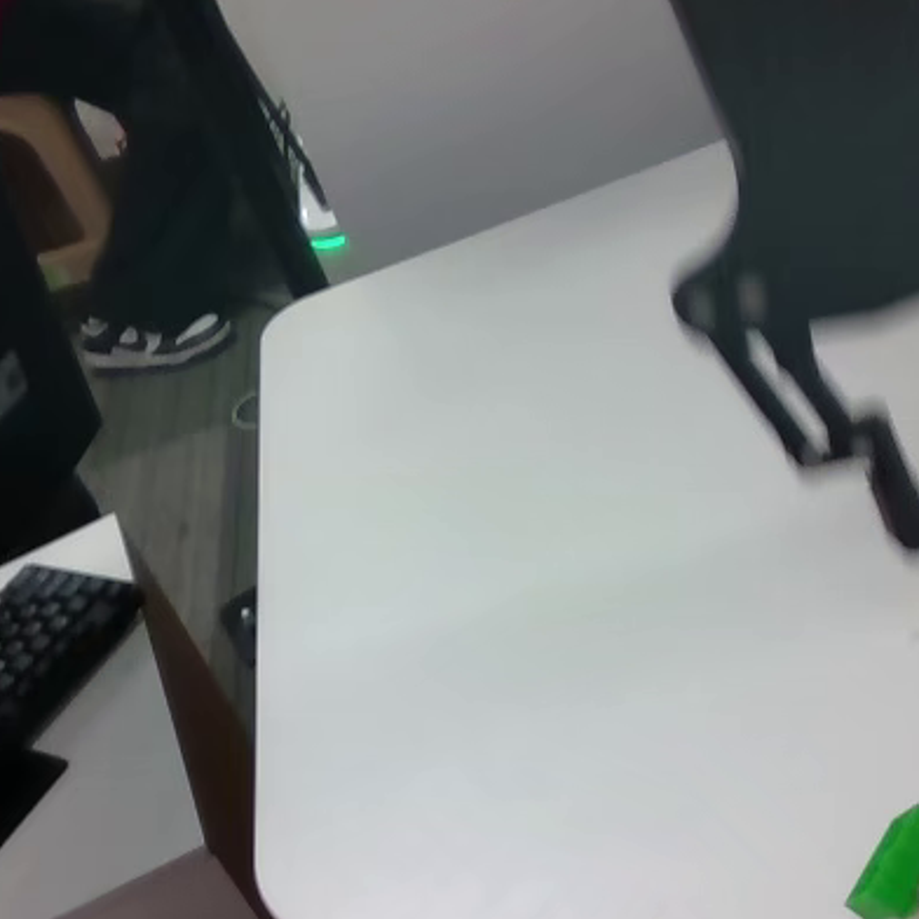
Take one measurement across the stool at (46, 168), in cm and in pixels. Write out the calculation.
Physical size ≈ 31.7 cm
Endpoints: (18, 97), (90, 276)
Apparent size = √((90 - 18)² + (276 - 97)²) = 193 px
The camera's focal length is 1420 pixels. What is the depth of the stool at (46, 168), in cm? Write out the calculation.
Depth = focal length × physical size / apparent size = 1420 × 31.7 / 193 = 233.2 cm
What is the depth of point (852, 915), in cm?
39.0
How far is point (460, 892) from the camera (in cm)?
44.3
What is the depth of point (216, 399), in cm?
217.3
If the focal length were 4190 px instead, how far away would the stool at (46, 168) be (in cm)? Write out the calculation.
Depth = focal length × physical size / apparent size = 4190 × 31.7 / 193 = 688.2 cm
